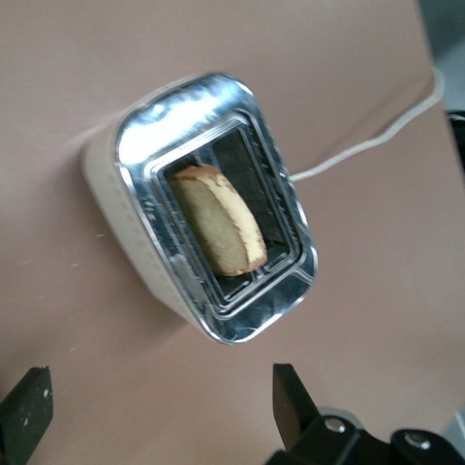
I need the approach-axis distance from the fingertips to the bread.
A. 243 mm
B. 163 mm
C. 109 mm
B
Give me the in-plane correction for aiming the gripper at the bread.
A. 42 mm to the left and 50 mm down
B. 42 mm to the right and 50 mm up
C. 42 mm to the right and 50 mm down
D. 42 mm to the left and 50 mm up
B
